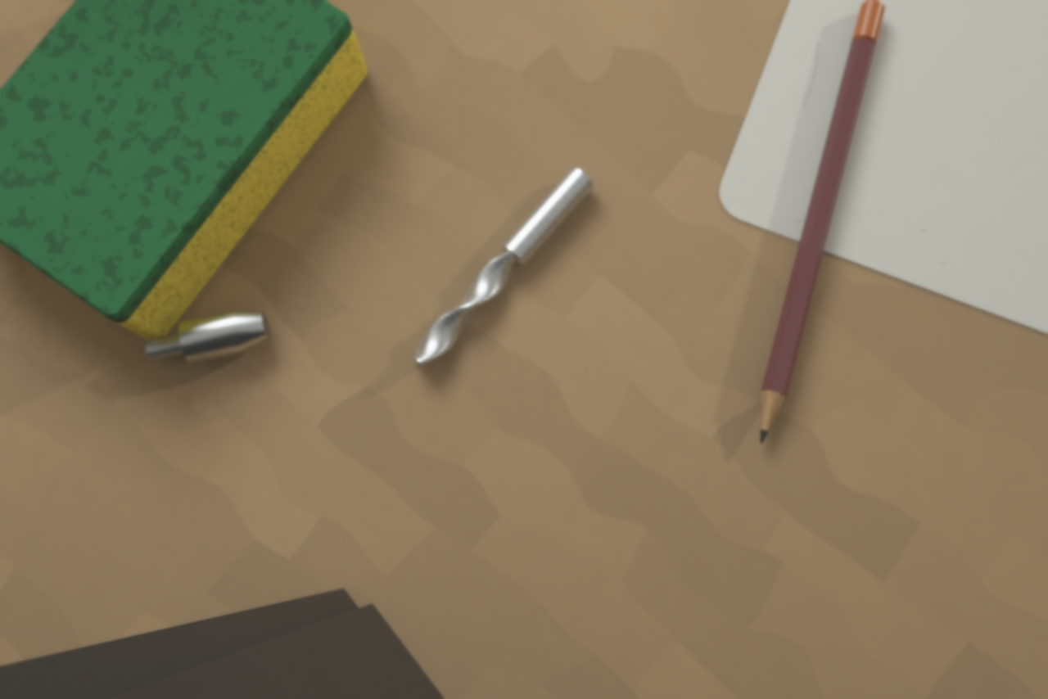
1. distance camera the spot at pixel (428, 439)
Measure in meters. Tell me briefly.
The depth is 0.26 m.
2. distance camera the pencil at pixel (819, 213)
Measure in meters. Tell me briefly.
The depth is 0.26 m.
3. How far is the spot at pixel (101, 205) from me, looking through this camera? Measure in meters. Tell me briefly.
About 0.24 m from the camera.
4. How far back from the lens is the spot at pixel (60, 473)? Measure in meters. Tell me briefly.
That's 0.26 m.
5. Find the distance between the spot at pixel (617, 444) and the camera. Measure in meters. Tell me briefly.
The spot at pixel (617, 444) sits about 0.26 m away.
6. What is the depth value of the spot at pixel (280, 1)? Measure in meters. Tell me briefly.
Somewhere near 0.25 m.
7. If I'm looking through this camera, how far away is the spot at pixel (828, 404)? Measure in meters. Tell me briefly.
I'd estimate 0.26 m.
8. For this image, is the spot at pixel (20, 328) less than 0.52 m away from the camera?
yes
